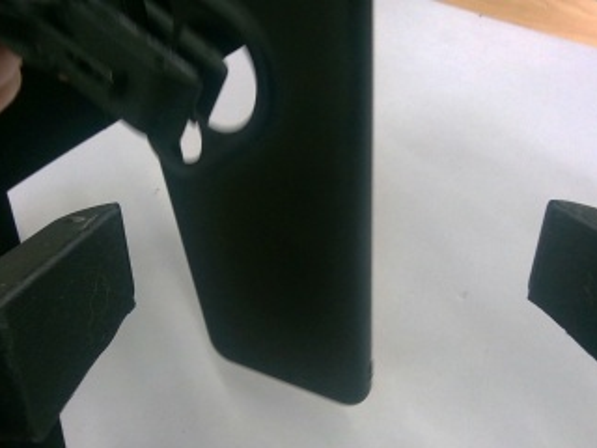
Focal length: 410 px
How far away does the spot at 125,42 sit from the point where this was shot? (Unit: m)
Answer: I'd estimate 0.109 metres.
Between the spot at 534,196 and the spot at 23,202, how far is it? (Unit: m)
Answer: roughly 0.478 metres
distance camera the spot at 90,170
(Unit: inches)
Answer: About 17.0 inches from the camera.
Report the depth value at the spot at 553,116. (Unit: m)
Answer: Its depth is about 0.305 metres.
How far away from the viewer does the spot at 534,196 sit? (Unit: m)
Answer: It's roughly 0.268 metres from the lens.
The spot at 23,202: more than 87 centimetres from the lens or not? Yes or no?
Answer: no
